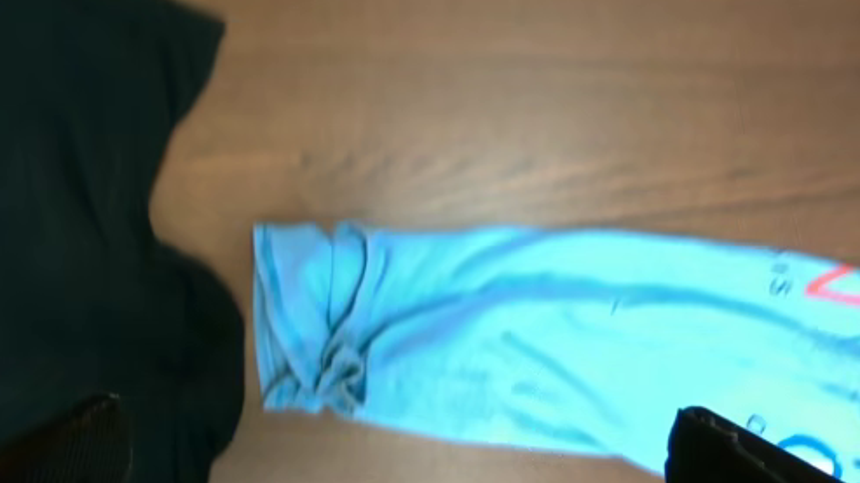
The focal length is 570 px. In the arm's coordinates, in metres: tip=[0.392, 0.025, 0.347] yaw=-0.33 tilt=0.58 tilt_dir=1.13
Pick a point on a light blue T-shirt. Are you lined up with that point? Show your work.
Light blue T-shirt: at (522, 337)
Spot straight below the gripper: (366, 321)
Gap right in the image: about 0.123 m
Gap up in the image: about -0.012 m
Image right, in the arm's axes = (cos(yaw), sin(yaw)) = (cos(-0.33), sin(-0.33)) = (0.946, -0.324)
Image up, in the arm's axes = (-sin(yaw), cos(yaw)) = (0.324, 0.946)
Move = gap right * image right + gap up * image up = 0.123 * (0.946, -0.324) + (-0.012) * (0.324, 0.946) = (0.112, -0.051) m
Goal = tip + move = (0.392, 0.025) + (0.112, -0.051) = (0.504, -0.026) m
Length of the move = sqrt(0.112^2 + (-0.051)^2) = 0.123 m
Lined up (within 0.02 m)? 0.123 >= 0.02, so no
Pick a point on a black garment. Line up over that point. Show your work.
Black garment: at (91, 314)
Spot straight below the gripper: (366, 321)
Gap right in the image: about -0.205 m
Gap up in the image: about 0.002 m
Image right, in the arm's axes = (cos(yaw), sin(yaw)) = (cos(-0.33), sin(-0.33)) = (0.946, -0.324)
Image up, in the arm's axes = (-sin(yaw), cos(yaw)) = (0.324, 0.946)
Move = gap right * image right + gap up * image up = -0.205 * (0.946, -0.324) + 0.002 * (0.324, 0.946) = (-0.193, 0.068) m
Goal = tip + move = (0.392, 0.025) + (-0.193, 0.068) = (0.199, 0.093) m
Length of the move = sqrt((-0.193)^2 + 0.068^2) = 0.205 m
Lined up already (within 0.02 m)? 0.205 >= 0.02, so no
